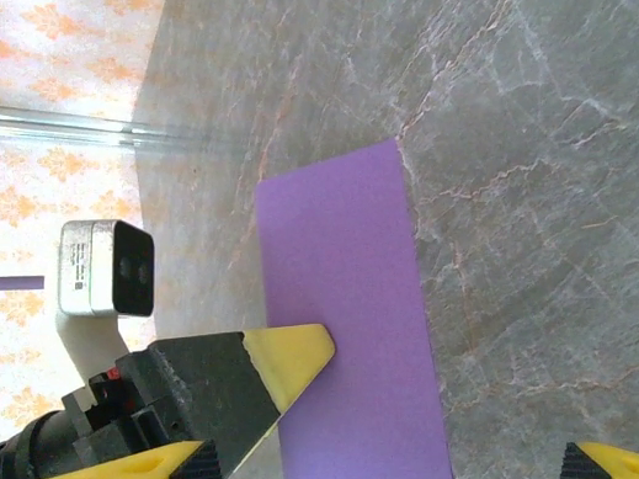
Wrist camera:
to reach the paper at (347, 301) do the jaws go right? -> no
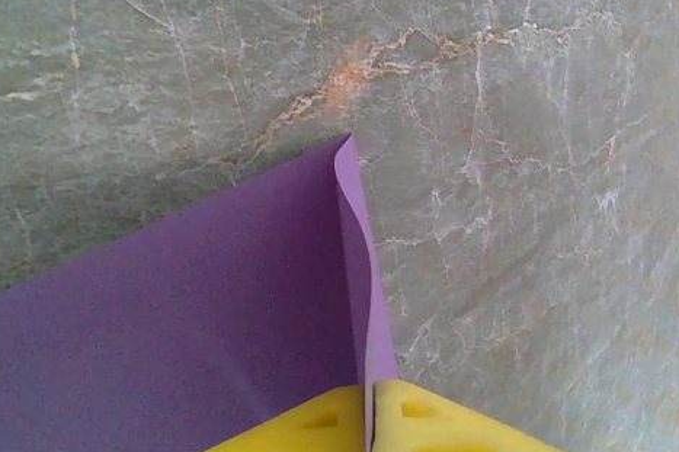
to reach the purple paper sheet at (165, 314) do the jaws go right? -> no
